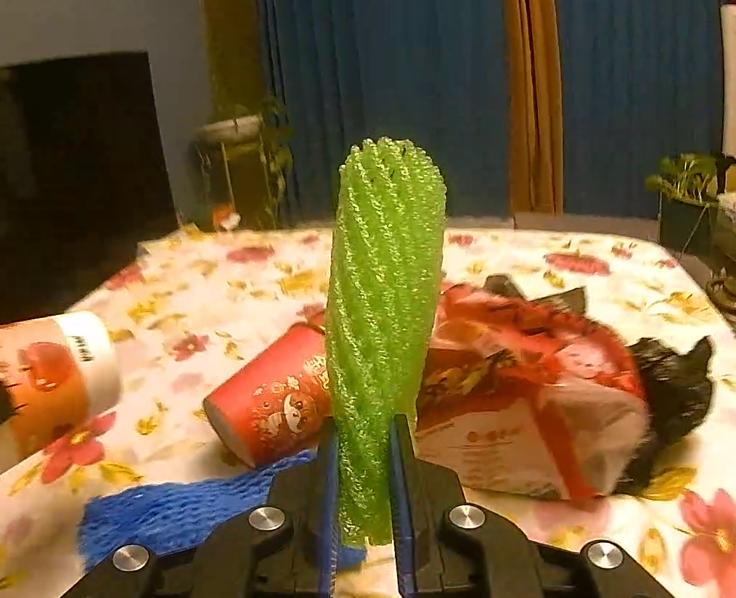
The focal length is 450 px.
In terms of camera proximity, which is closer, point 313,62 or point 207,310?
point 207,310

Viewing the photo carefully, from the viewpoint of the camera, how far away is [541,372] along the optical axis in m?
0.206

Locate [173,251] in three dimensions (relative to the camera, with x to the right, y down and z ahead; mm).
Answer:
(-310, -79, 670)

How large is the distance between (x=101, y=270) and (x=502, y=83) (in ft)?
8.412

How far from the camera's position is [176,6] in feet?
5.858

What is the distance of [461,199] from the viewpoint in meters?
3.018

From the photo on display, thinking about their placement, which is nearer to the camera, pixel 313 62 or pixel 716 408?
pixel 716 408

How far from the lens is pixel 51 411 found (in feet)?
0.493

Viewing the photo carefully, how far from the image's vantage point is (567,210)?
2.856 meters

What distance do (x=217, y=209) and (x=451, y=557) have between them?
1.974 meters

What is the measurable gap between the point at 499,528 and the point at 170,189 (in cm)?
189.8

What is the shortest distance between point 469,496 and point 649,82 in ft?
10.511

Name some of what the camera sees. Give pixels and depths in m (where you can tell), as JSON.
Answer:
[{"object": "blue foam net", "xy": [192, 510]}, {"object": "red-and-white bag", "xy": [525, 408], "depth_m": 0.213}, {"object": "green foam net sleeve", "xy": [383, 300]}, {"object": "black bag", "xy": [674, 386], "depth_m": 0.207}, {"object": "red cup", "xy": [271, 400], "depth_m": 0.242}]

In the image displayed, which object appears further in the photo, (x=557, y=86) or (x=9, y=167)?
(x=557, y=86)

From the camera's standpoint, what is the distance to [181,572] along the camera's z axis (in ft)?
0.208

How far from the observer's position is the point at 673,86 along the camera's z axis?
2271mm

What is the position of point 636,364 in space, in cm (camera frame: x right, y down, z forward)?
(15.2, 3.5, 22.0)

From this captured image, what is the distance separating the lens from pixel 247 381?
25.0cm
